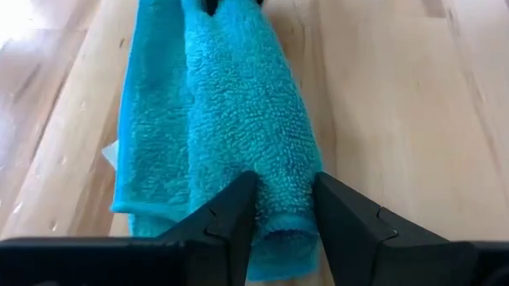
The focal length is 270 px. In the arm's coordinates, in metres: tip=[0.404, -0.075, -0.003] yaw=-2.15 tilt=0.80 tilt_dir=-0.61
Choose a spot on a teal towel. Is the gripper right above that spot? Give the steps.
Teal towel: pixel (215, 123)
Where the gripper would land: (289, 185)
Error right in the picture ~ -0.030 m
Error up in the picture ~ 0.022 m
Picture right, in the arm's axes = (cos(yaw), sin(yaw)) = (cos(-2.15), sin(-2.15)) = (-0.547, -0.837)
Picture up, in the arm's axes = (-sin(yaw), cos(yaw)) = (0.837, -0.547)
Move = error right * picture right + error up * picture up = -0.030 * (-0.547, -0.837) + 0.022 * (0.837, -0.547) = (0.035, 0.013) m
Goal = tip + move = (0.404, -0.075) + (0.035, 0.013) = (0.439, -0.062) m
Distance to move = sqrt(0.035**2 + 0.013**2) = 0.037 m
Lined up (within 0.02 m)? 0.037 >= 0.02, so no
